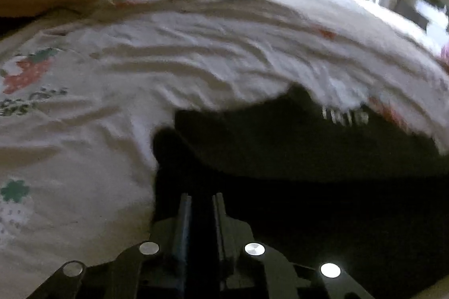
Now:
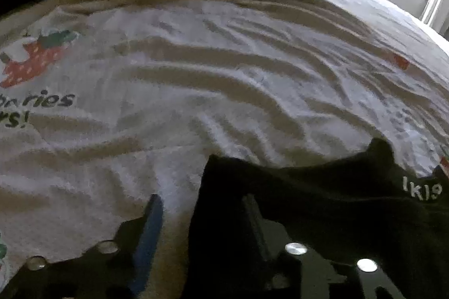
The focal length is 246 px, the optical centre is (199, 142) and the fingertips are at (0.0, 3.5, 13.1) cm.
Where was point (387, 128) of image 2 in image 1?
[309, 80]
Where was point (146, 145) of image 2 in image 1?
[124, 108]
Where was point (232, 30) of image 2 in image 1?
[176, 31]
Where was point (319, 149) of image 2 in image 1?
[245, 97]
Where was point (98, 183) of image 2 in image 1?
[93, 133]
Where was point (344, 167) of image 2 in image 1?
[265, 105]
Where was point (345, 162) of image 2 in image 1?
[265, 102]
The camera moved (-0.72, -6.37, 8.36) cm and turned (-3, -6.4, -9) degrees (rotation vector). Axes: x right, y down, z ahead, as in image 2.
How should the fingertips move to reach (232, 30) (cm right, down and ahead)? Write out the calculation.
Match in image 1: (176, 31)
Lens distortion: too large to triangulate
Depth ≈ 29.7 cm
Right of the camera ≈ 4.2 cm
Down from the camera ≈ -14.8 cm
From the fingertips = (right, down, depth) - fingertips = (4.2, -14.8, 29.7) - (0.0, 3.5, 13.1) = (4.2, -18.3, 16.6) cm
Would closing now pinch that exact spot? no
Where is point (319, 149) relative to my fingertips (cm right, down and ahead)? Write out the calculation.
Match in image 1: (245, 97)
Lens distortion: large, but it mostly cancels out here
Corrected for the turn = (245, 97) rotated by (3, 6.4, 9) degrees = (283, 92)
Shift in y = 92 - 149 = -57 px
Pixels from centre = 92 - 142 = -50 px
Depth = (focal length × move down - pixels from centre × move ahead) / shift = (246 × (-6.37) - (-50) × 8.36) / (-57) = (-1567.02 - (-418)) / (-57) = -1149.02 / (-57) = 20.2 cm
Right of the camera ≈ 10.7 cm
Down from the camera ≈ 0.6 cm
From the fingertips = (right, down, depth) - fingertips = (10.7, 0.6, 20.2) - (0.0, 3.5, 13.1) = (10.7, -2.9, 7.1) cm
Would closing now pinch that exact spot? no
